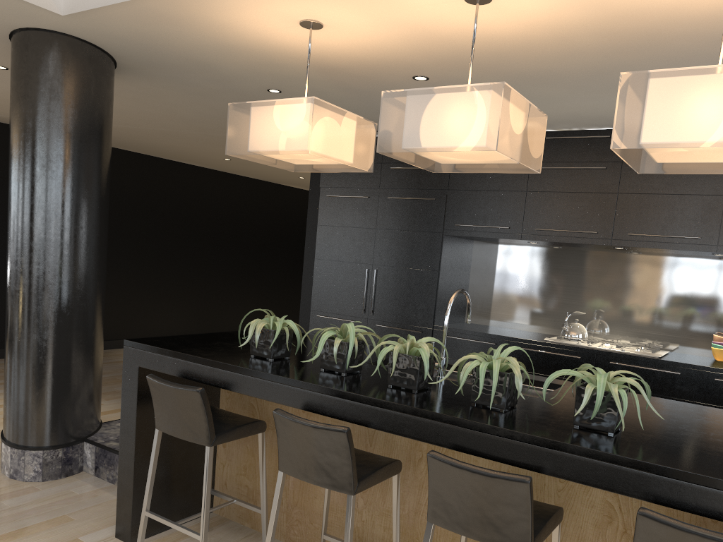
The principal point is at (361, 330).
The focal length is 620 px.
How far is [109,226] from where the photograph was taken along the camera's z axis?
840 cm

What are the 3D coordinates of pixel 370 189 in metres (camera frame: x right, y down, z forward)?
(0.08, -1.36, 5.98)

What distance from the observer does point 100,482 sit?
13.2 feet

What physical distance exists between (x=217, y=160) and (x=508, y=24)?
6447mm

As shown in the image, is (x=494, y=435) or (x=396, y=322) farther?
(x=396, y=322)

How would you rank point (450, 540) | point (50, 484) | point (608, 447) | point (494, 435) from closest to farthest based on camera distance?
1. point (608, 447)
2. point (494, 435)
3. point (450, 540)
4. point (50, 484)

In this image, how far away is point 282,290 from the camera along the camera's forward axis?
455 inches

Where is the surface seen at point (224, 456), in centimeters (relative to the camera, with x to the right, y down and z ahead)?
(-81, 74, 366)

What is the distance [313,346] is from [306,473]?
2.09ft

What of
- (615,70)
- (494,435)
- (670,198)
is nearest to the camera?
(494,435)

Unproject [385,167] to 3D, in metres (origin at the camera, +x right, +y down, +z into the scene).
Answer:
(0.23, -1.53, 5.86)

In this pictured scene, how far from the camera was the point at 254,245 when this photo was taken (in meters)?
10.8

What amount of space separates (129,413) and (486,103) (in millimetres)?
2262

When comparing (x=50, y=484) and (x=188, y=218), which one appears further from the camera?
(x=188, y=218)

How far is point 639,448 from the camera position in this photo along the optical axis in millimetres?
1999

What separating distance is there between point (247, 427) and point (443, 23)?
216 centimetres

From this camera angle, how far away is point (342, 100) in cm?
466

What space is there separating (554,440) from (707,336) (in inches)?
150

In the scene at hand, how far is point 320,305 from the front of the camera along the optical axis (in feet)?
20.9

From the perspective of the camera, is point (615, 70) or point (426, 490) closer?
point (426, 490)

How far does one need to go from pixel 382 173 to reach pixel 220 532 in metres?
3.68

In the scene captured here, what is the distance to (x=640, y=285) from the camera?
5.34 metres

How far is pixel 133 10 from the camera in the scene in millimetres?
3190
